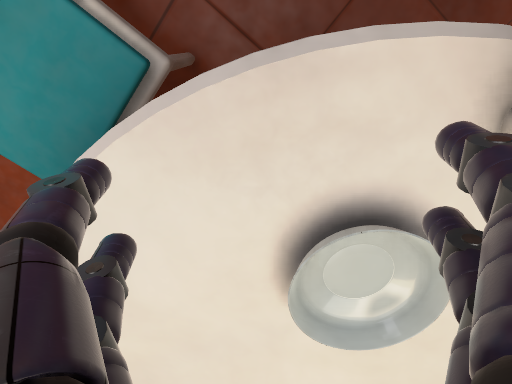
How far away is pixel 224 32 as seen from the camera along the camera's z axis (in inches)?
39.69

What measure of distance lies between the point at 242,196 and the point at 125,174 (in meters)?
0.163

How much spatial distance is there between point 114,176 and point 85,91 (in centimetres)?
32.5

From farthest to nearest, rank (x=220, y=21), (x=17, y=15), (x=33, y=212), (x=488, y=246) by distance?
(x=220, y=21) → (x=17, y=15) → (x=33, y=212) → (x=488, y=246)

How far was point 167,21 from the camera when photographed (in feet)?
3.268

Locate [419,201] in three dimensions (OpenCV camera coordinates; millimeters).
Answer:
(230, 13, 420)

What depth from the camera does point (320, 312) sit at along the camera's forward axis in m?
0.490

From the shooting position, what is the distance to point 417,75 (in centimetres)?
34.6

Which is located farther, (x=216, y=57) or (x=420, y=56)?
(x=216, y=57)

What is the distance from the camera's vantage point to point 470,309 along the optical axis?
0.316ft

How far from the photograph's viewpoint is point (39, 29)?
57.0 cm

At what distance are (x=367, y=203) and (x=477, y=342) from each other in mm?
394

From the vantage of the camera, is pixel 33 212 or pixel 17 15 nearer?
pixel 33 212

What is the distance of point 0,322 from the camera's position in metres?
0.052

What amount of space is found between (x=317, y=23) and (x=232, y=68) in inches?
31.32

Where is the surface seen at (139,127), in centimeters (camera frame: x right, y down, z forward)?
(-14.8, -8.2, 37.8)

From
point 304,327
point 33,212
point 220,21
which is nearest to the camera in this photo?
point 33,212

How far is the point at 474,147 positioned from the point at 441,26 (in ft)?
1.015

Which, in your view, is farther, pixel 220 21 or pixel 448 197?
pixel 220 21

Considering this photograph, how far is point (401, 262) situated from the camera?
0.454 meters

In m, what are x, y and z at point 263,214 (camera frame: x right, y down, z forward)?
(0.011, 0.033, 0.433)

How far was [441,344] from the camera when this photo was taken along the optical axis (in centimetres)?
55.2

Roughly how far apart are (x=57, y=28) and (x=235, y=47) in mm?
583
